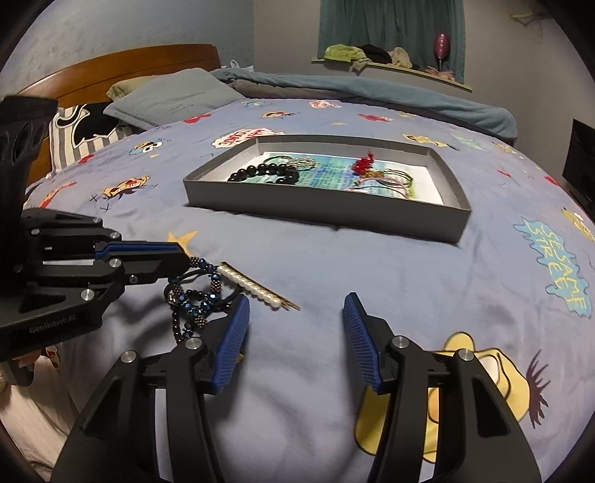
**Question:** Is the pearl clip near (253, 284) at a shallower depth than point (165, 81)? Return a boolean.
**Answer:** True

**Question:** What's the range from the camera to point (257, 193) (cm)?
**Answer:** 20.6

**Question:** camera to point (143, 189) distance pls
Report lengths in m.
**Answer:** 0.299

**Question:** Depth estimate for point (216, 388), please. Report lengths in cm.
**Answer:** 6.3

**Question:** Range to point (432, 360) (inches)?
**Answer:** 2.6

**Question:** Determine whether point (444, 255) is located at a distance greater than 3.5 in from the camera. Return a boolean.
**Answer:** True

